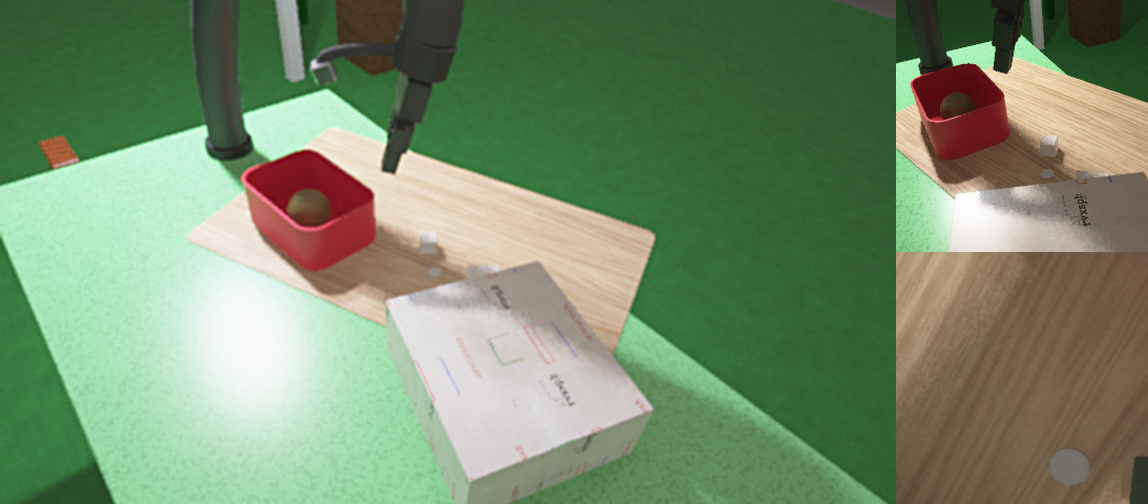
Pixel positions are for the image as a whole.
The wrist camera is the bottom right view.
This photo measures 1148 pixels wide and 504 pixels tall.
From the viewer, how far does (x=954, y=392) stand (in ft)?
1.07

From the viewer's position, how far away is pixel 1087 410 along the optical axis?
12.38 inches

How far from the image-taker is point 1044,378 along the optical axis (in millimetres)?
314

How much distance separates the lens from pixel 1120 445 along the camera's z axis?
316 mm

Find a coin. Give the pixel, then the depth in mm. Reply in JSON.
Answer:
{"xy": [1068, 466], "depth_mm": 324}

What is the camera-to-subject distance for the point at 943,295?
1.027 feet
